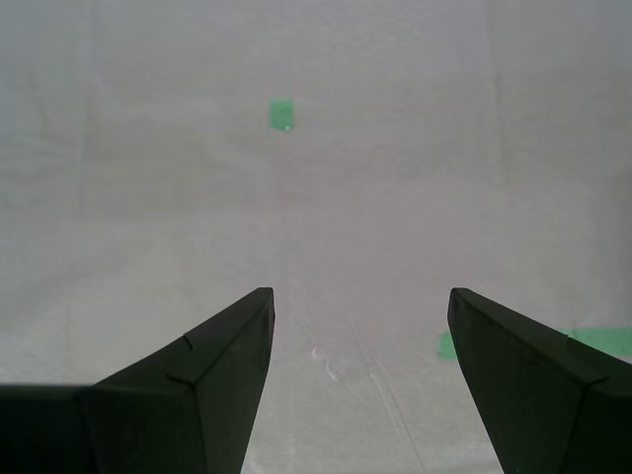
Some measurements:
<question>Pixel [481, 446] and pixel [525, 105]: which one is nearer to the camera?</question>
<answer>Pixel [481, 446]</answer>
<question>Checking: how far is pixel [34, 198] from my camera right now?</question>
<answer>31.6 centimeters</answer>
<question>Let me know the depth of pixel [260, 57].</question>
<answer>32.7 centimeters</answer>
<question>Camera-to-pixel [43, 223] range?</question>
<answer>31.2 centimeters</answer>
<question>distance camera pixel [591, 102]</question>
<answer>29.9 centimeters</answer>
